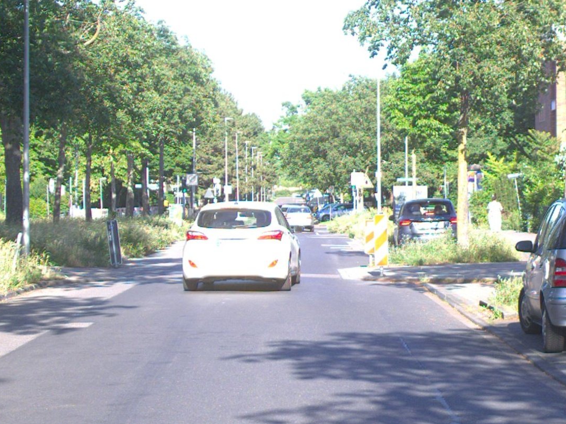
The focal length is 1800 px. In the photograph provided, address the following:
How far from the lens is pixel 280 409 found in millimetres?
13191

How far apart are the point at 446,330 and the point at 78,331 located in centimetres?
426

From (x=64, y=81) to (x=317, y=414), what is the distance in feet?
94.3

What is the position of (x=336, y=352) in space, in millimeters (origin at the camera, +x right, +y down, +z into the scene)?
(536, 1391, 17967)

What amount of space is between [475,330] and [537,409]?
786 cm

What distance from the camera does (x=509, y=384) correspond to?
15527 mm

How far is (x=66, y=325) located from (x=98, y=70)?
2569 cm

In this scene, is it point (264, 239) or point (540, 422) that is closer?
point (540, 422)

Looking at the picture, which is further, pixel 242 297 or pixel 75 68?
pixel 75 68

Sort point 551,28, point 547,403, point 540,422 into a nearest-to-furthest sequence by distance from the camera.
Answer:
1. point 540,422
2. point 547,403
3. point 551,28

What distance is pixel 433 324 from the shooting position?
2202 centimetres

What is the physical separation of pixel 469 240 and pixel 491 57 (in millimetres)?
5247

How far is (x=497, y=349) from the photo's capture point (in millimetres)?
18853

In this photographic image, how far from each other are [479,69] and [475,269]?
4.99 meters

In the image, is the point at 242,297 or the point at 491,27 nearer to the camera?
the point at 242,297

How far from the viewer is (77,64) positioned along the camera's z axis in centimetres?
4082

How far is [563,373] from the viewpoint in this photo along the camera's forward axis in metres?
16.5

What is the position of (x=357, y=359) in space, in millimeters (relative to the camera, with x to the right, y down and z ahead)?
(709, 1391, 17046)

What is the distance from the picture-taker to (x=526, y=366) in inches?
679

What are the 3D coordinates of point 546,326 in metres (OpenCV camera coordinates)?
(3.02, 1.30, 20.66)

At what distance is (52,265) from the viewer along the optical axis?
34.1 m

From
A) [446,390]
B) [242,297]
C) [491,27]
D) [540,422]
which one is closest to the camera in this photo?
[540,422]

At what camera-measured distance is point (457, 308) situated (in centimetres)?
2575
